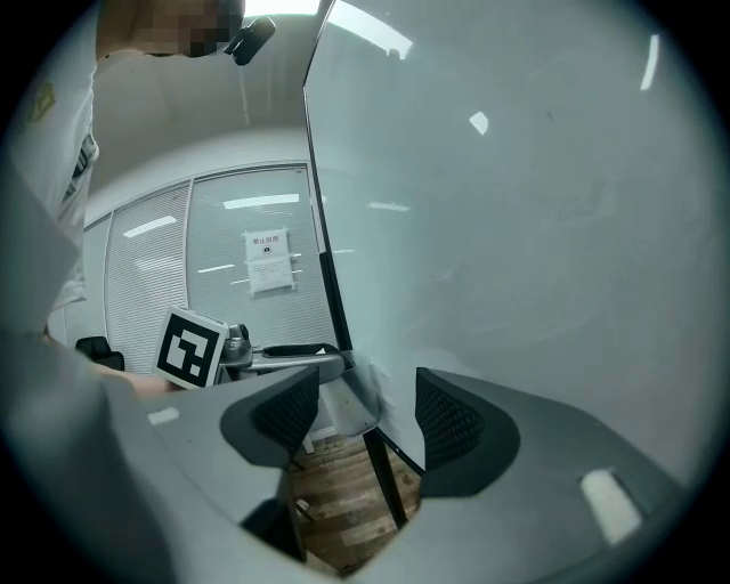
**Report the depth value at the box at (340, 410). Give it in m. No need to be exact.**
0.18

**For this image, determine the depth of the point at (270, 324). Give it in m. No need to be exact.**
1.12

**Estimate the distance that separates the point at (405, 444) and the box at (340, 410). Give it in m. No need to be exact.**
0.09

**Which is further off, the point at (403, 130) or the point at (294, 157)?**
point at (294, 157)

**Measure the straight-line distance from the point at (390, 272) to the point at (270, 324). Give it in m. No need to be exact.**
1.22

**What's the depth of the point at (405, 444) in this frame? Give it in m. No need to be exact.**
0.17

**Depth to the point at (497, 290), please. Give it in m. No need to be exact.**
0.07

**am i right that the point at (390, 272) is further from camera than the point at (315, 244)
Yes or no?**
no

